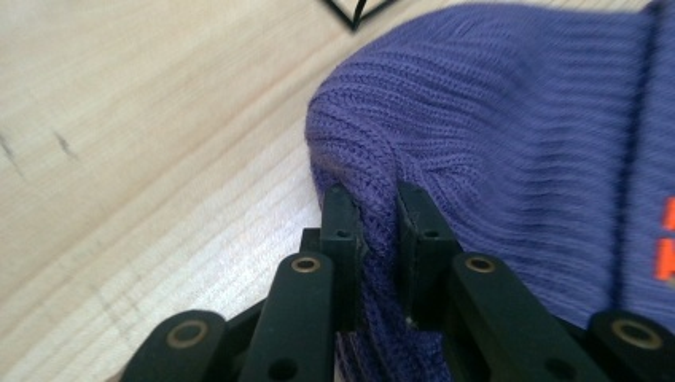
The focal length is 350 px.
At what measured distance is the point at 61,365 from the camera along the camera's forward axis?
13.5 centimetres

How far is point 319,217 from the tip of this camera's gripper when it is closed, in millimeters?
41

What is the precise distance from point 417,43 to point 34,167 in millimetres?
174

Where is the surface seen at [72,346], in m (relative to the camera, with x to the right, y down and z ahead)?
(-0.106, 0.062, 0.137)

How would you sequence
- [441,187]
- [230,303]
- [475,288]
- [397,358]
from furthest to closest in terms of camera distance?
[230,303] > [441,187] > [397,358] > [475,288]

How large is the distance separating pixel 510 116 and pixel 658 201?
0.054 metres

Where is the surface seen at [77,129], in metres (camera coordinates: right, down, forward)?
(-0.121, -0.029, 0.159)

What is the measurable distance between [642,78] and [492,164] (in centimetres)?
6.5

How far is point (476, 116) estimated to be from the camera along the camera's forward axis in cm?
12.8

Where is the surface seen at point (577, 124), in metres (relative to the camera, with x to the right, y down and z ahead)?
(0.092, -0.026, 0.132)

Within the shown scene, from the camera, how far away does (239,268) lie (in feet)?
0.476

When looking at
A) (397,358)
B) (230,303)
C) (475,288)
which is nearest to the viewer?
(475,288)

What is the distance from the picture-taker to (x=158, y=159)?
0.511 ft

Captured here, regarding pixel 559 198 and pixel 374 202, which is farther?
pixel 559 198

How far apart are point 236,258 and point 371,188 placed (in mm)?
78

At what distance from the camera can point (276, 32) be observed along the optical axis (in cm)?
17.2

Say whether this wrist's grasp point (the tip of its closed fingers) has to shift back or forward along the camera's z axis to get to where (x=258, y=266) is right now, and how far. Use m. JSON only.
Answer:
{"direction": "forward", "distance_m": 0.032}

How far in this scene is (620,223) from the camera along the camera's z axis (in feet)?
0.360

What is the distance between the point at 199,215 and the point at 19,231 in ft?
0.251

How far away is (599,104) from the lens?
134mm

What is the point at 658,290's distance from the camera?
99 mm

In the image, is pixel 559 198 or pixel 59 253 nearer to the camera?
pixel 559 198

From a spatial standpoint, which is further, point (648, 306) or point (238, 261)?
point (238, 261)

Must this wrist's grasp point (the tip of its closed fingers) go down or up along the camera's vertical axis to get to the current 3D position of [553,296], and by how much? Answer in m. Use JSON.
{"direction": "down", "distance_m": 0.024}

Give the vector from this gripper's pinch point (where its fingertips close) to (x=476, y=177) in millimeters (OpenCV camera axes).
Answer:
(39, -12, 6)

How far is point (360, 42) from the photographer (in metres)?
0.172

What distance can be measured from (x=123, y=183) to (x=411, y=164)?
127mm
